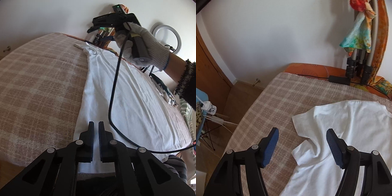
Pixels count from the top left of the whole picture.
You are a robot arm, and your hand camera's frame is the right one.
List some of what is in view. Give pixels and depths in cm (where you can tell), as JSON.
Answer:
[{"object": "clip lamp", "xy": [208, 107]}, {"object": "wooden door", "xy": [199, 60]}, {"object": "folded tripod", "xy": [361, 67], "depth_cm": 21.7}, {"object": "coloured scarf", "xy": [358, 36], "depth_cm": 13.1}]

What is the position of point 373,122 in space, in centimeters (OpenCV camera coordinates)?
(18.5, 5.4, 15.3)

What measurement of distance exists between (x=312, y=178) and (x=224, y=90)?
1426 mm

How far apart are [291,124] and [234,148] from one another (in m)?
0.207

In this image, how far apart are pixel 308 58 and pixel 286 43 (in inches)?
4.40

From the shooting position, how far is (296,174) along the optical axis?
0.433 feet

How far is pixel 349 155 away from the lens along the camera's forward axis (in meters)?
0.057

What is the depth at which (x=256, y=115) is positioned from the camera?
268 mm

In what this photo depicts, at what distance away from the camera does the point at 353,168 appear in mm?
41

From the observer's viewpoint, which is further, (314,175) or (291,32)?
(291,32)

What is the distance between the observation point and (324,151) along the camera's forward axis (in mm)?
144

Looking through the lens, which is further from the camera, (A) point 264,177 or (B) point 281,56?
(B) point 281,56

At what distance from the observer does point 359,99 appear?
0.201 m

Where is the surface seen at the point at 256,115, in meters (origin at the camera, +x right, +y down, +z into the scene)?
(-0.117, 0.052, 0.268)

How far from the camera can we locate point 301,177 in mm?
127

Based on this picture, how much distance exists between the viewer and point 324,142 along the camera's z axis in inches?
6.00

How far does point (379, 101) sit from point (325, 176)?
0.232m

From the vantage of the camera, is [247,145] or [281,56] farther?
[281,56]
